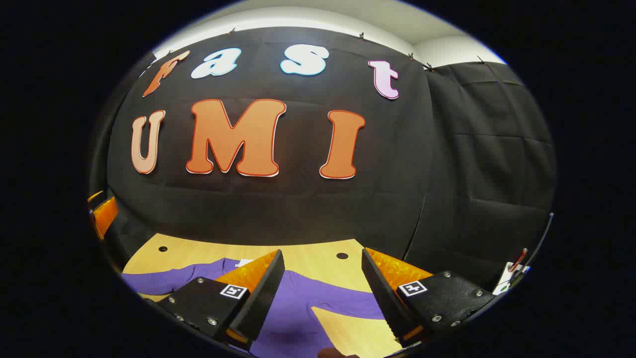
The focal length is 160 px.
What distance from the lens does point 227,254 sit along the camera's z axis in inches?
20.73

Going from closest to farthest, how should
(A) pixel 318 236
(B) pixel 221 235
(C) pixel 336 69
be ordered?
(C) pixel 336 69 < (B) pixel 221 235 < (A) pixel 318 236

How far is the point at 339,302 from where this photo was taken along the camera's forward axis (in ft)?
1.135

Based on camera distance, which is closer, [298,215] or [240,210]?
[240,210]

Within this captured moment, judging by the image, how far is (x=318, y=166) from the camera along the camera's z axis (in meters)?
0.575

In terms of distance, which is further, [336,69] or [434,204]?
[434,204]

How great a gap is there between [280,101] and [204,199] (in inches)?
18.76

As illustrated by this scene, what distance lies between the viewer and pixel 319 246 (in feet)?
2.290

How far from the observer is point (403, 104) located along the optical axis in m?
0.596

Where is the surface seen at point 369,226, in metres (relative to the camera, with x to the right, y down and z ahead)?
(0.259, 0.251, 0.771)

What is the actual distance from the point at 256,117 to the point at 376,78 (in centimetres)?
53.1

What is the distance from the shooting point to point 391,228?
79.2 centimetres

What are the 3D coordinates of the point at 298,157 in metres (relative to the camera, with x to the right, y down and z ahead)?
(-0.071, -0.102, 0.537)

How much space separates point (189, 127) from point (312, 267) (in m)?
0.725

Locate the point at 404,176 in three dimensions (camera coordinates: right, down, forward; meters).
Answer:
(0.422, -0.042, 0.714)

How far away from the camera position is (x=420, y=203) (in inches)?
31.02

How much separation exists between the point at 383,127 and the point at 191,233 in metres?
1.000

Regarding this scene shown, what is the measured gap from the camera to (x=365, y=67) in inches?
19.02

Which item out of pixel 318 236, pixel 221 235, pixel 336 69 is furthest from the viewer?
pixel 318 236

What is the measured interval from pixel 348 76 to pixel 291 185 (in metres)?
0.528

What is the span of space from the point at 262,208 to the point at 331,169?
31.3 centimetres

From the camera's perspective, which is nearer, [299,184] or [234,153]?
[234,153]

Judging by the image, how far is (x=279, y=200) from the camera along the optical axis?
1.913ft
